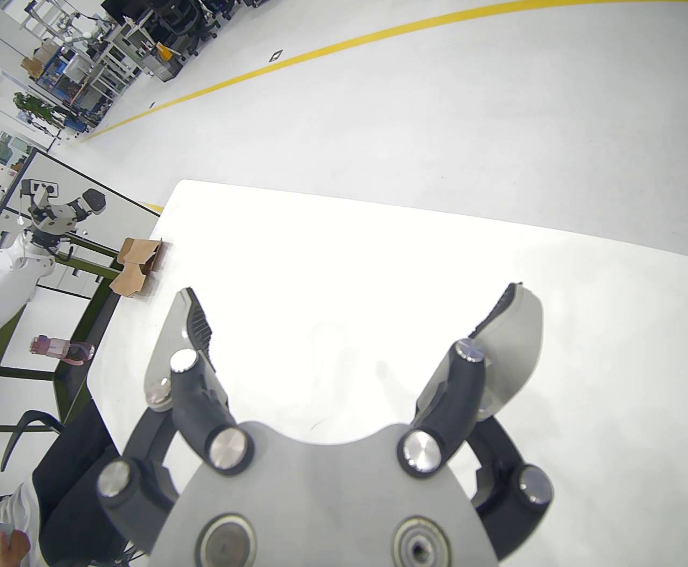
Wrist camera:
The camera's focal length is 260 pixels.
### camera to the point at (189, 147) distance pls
224.2 cm

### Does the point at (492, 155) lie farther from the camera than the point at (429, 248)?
yes

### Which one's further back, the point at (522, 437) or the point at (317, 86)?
the point at (317, 86)

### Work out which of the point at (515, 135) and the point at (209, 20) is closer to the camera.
the point at (515, 135)

